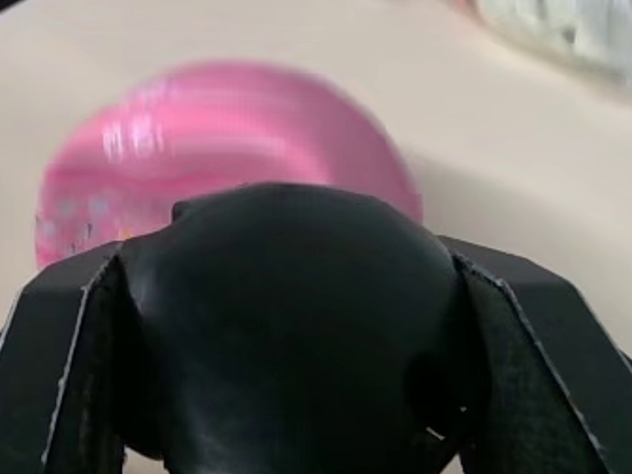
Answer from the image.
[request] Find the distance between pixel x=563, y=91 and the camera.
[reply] 52.9 centimeters
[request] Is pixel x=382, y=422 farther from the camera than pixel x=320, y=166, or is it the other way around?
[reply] pixel x=320, y=166
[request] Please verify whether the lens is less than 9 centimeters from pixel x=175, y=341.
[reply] yep
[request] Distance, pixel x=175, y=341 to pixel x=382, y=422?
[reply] 2.2 centimeters
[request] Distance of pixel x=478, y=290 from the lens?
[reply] 8.4 centimeters
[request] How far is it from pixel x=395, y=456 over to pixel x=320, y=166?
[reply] 22.2 centimeters
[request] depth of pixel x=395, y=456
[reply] 7.1 centimeters
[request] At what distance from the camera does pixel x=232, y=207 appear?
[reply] 8.7 centimeters
